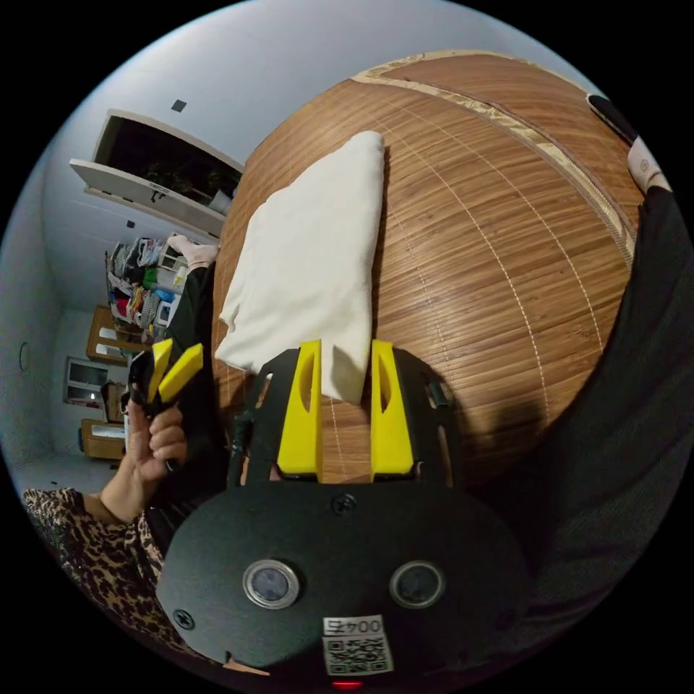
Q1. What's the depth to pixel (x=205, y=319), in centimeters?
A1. Somewhere near 56.8 centimeters.

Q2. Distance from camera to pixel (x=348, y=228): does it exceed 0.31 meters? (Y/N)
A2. N

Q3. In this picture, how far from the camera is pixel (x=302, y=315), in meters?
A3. Estimated at 0.275 meters.

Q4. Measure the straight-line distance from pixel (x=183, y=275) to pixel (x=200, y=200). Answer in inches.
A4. Around 74.0 inches, point to point.

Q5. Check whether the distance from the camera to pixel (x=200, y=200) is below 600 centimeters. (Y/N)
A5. Y

